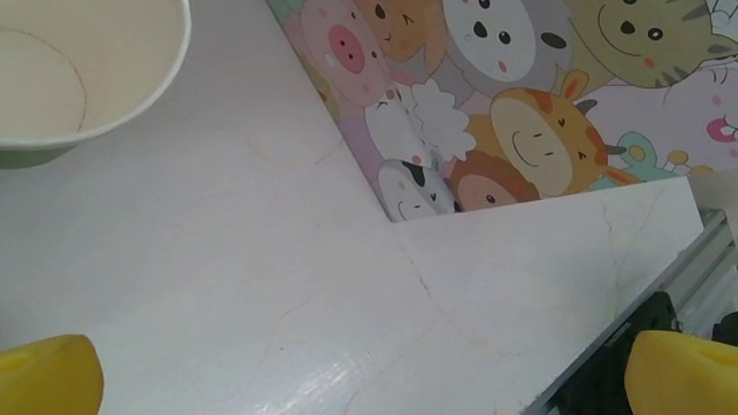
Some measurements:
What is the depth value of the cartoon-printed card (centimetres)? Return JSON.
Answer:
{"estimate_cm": 20.7}
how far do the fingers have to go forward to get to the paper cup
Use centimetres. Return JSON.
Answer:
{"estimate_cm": 15.7}
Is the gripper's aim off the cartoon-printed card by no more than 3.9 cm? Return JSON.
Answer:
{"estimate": false}
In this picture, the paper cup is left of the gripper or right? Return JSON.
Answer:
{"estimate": "left"}
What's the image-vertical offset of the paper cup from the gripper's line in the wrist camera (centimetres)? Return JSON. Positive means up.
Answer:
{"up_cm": 2.9}
